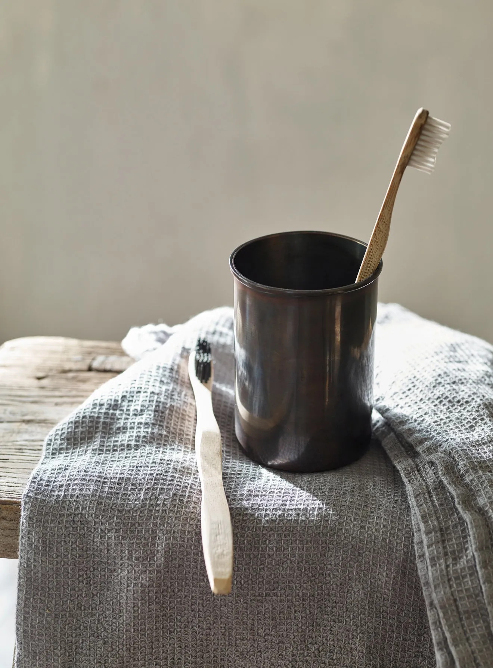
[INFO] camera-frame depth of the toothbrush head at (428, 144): 46.6 centimeters
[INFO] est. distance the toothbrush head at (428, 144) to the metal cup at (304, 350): 12.0 centimeters
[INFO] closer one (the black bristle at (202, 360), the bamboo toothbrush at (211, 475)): The bamboo toothbrush
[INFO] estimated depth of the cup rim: 47.0 centimeters
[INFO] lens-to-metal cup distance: 48.6 centimeters
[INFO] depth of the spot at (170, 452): 51.9 centimeters
